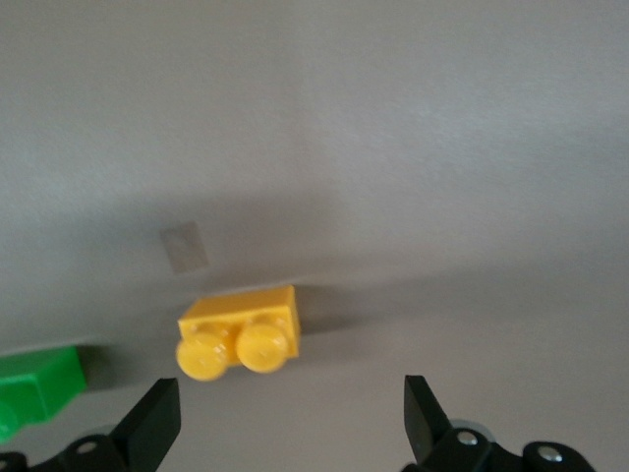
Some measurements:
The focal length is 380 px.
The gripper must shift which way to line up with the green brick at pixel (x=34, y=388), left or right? left
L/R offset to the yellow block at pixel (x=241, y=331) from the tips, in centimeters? 3.1 cm to the left
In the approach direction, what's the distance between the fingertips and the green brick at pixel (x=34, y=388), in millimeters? 50 mm
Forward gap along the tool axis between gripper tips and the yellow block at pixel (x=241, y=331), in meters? 0.043 m
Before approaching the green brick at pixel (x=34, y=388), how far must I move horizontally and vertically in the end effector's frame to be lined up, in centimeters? 15.2 cm to the left / 2.8 cm down
